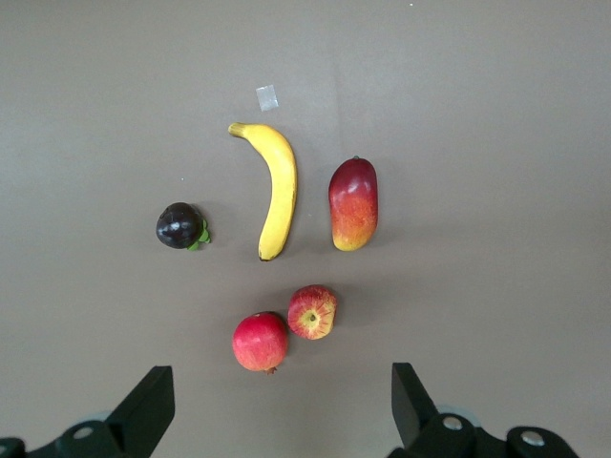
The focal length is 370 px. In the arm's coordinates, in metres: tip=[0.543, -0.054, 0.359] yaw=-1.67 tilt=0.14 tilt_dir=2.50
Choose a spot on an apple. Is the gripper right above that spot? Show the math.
Apple: pixel (312, 304)
Spot straight below the gripper: (319, 224)
Offset right in the image: about -0.009 m
Offset up in the image: about -0.095 m
Image right, in the arm's axes = (cos(yaw), sin(yaw)) = (cos(-1.67), sin(-1.67)) = (-0.099, -0.995)
Image up, in the arm's axes = (-sin(yaw), cos(yaw)) = (0.995, -0.099)
Move = offset right * image right + offset up * image up = -0.009 * (-0.099, -0.995) + (-0.095) * (0.995, -0.099) = (-0.094, 0.018) m
New position = tip + move = (0.543, -0.054) + (-0.094, 0.018) = (0.449, -0.036) m
Distance to move = sqrt((-0.094)^2 + 0.018^2) = 0.096 m
Lined up (within 0.02 m)? 0.096 >= 0.02, so no
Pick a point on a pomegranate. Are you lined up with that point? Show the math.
Pomegranate: pixel (262, 336)
Spot straight below the gripper: (319, 224)
Offset right in the image: about -0.077 m
Offset up in the image: about -0.138 m
Image right, in the arm's axes = (cos(yaw), sin(yaw)) = (cos(-1.67), sin(-1.67)) = (-0.099, -0.995)
Image up, in the arm's axes = (-sin(yaw), cos(yaw)) = (0.995, -0.099)
Move = offset right * image right + offset up * image up = -0.077 * (-0.099, -0.995) + (-0.138) * (0.995, -0.099) = (-0.130, 0.090) m
New position = tip + move = (0.543, -0.054) + (-0.130, 0.090) = (0.413, 0.036) m
Distance to move = sqrt((-0.130)^2 + 0.090^2) = 0.158 m
Lined up (within 0.02 m)? 0.158 >= 0.02, so no
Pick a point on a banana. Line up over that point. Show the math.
Banana: pixel (263, 137)
Spot straight below the gripper: (319, 224)
Offset right in the image: about -0.068 m
Offset up in the image: about 0.119 m
Image right, in the arm's axes = (cos(yaw), sin(yaw)) = (cos(-1.67), sin(-1.67)) = (-0.099, -0.995)
Image up, in the arm's axes = (-sin(yaw), cos(yaw)) = (0.995, -0.099)
Move = offset right * image right + offset up * image up = -0.068 * (-0.099, -0.995) + 0.119 * (0.995, -0.099) = (0.125, 0.056) m
New position = tip + move = (0.543, -0.054) + (0.125, 0.056) = (0.668, 0.002) m
Distance to move = sqrt(0.125^2 + 0.056^2) = 0.137 m
Already lined up (within 0.02 m)? 0.137 >= 0.02, so no
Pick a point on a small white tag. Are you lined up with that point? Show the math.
Small white tag: pixel (265, 93)
Spot straight below the gripper: (319, 224)
Offset right in the image: about -0.068 m
Offset up in the image: about 0.178 m
Image right, in the arm's axes = (cos(yaw), sin(yaw)) = (cos(-1.67), sin(-1.67)) = (-0.099, -0.995)
Image up, in the arm's axes = (-sin(yaw), cos(yaw)) = (0.995, -0.099)
Move = offset right * image right + offset up * image up = -0.068 * (-0.099, -0.995) + 0.178 * (0.995, -0.099) = (0.184, 0.050) m
New position = tip + move = (0.543, -0.054) + (0.184, 0.050) = (0.727, -0.004) m
Distance to move = sqrt(0.184^2 + 0.050^2) = 0.191 m
Lined up (within 0.02 m)? 0.191 >= 0.02, so no
